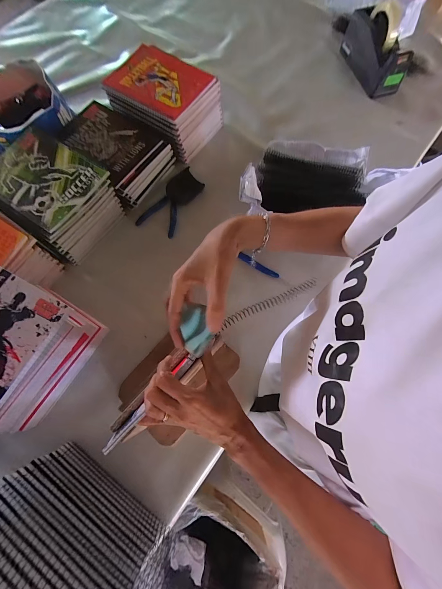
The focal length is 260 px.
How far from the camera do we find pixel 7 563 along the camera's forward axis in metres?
0.233

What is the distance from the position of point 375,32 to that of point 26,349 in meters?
0.959

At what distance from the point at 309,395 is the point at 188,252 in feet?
1.233

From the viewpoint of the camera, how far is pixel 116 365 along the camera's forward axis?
0.476 metres

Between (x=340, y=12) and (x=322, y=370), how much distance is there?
98.7cm

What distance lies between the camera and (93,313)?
1.639 feet

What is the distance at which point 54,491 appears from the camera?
0.330m

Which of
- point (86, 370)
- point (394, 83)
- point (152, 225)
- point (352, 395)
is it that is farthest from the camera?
point (394, 83)

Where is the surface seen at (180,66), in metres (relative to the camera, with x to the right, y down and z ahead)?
(-0.085, -0.482, 0.544)

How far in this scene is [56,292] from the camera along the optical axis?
50.3cm

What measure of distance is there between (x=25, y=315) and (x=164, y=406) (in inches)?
10.01

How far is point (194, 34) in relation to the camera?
0.729 meters

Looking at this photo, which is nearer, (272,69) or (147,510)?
(147,510)

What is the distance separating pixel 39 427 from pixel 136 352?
18.9 centimetres

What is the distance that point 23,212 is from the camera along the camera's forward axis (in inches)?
17.33

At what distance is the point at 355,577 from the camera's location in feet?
0.821

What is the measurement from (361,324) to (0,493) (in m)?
0.418

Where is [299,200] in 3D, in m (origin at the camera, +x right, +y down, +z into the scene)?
(0.178, -0.214, 0.587)

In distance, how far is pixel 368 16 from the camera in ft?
2.010

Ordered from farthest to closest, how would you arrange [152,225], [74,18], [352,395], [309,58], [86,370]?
[74,18], [309,58], [152,225], [86,370], [352,395]

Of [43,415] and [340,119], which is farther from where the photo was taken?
[340,119]

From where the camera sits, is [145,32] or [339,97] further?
[145,32]

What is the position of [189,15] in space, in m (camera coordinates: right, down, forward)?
(-0.093, -0.821, 0.759)
